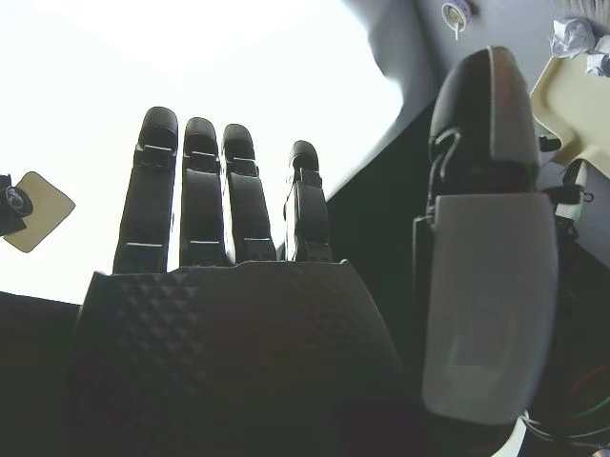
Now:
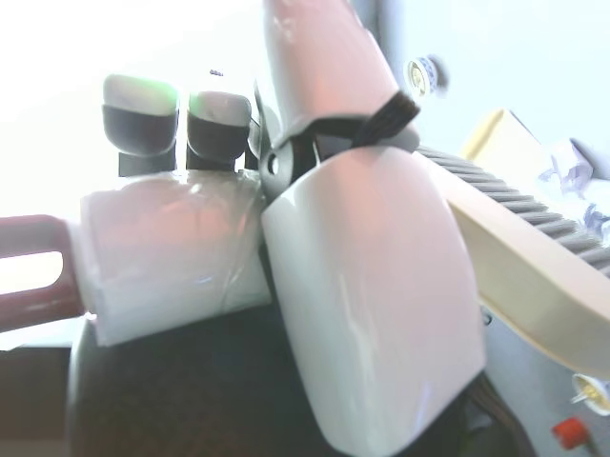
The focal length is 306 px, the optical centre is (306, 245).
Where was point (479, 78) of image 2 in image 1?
out of view
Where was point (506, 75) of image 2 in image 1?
out of view
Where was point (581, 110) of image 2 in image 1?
out of view
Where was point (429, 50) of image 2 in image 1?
out of view
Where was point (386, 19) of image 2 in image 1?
out of view
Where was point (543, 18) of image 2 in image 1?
out of view
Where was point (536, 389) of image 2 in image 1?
out of view
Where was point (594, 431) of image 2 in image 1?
out of view
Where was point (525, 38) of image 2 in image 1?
out of view
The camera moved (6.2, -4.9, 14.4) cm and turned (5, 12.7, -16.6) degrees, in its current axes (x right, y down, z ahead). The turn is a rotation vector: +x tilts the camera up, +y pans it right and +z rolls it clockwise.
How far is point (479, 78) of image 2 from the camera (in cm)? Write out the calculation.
In image 1: out of view, so can't triangulate
Depth ~ 25.3 cm
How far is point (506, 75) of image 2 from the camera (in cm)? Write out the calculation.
In image 1: out of view, so can't triangulate
Depth ~ 22.5 cm
